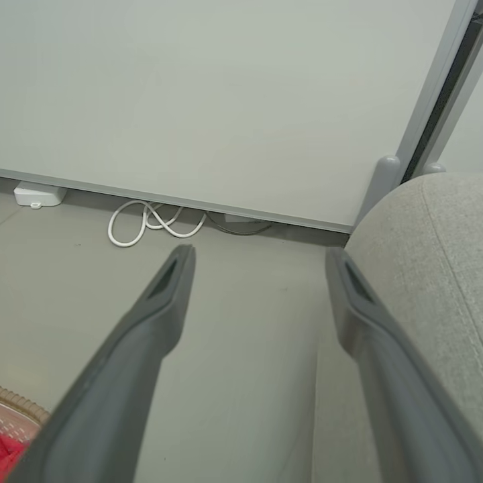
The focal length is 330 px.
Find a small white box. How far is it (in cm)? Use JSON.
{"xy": [38, 195], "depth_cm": 71.5}
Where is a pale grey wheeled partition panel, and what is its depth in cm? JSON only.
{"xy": [158, 94], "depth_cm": 55.1}
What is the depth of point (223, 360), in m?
0.504
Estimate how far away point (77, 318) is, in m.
0.526
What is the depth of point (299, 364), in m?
0.515
